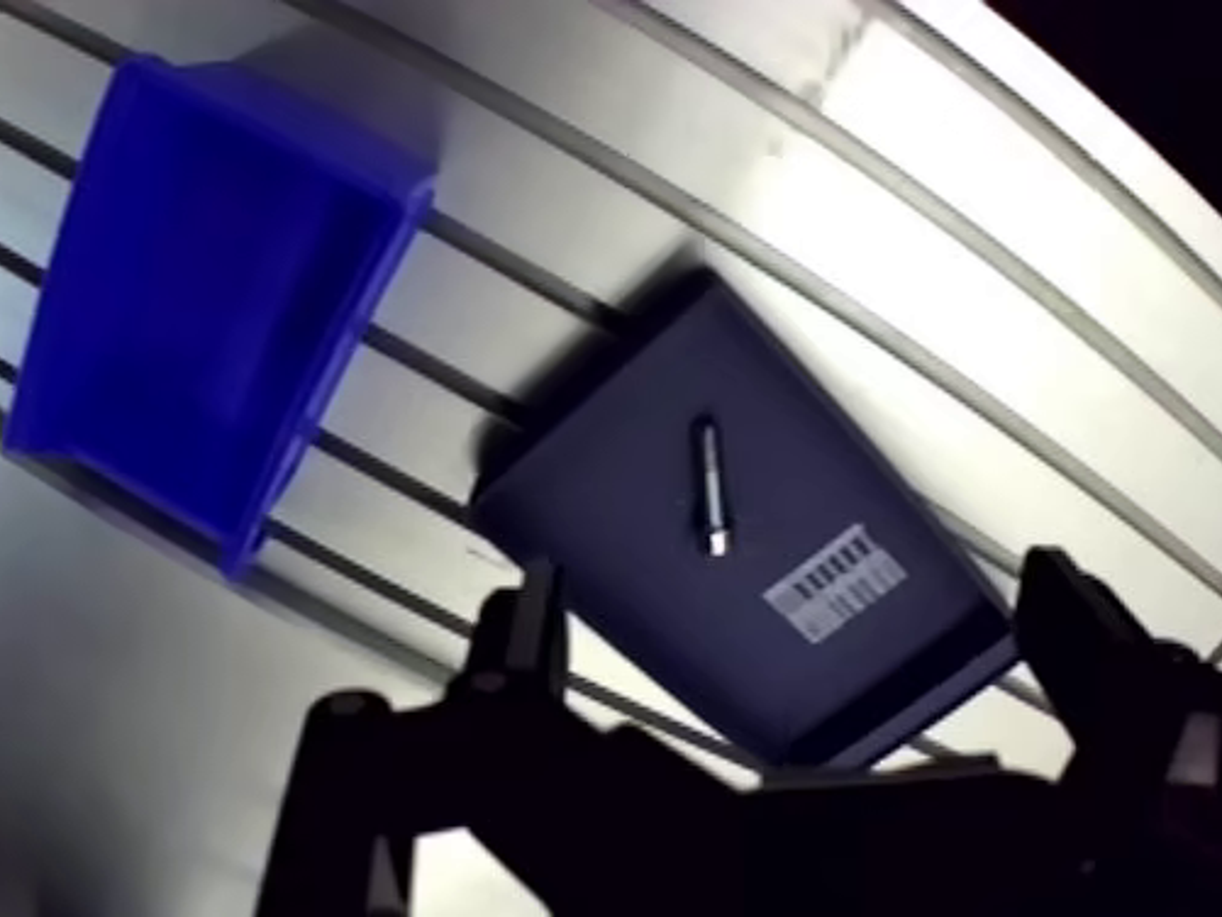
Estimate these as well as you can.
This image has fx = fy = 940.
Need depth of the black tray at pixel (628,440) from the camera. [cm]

35.1 cm

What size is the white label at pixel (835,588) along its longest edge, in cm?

5.0 cm

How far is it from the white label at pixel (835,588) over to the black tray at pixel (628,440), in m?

0.108 m

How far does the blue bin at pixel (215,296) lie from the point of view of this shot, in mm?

331 mm

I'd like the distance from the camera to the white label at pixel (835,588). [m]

0.379 m

